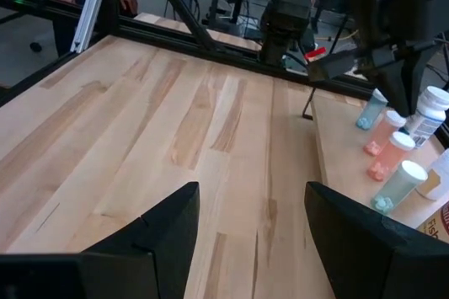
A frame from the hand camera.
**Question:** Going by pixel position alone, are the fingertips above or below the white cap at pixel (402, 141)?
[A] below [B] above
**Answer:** [A]

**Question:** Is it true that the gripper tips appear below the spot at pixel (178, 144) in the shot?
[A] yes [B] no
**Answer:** [A]

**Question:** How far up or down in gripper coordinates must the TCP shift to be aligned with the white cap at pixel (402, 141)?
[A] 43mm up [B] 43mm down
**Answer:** [B]

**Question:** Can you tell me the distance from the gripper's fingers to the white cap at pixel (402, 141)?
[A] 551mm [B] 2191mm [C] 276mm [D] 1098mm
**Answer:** [C]

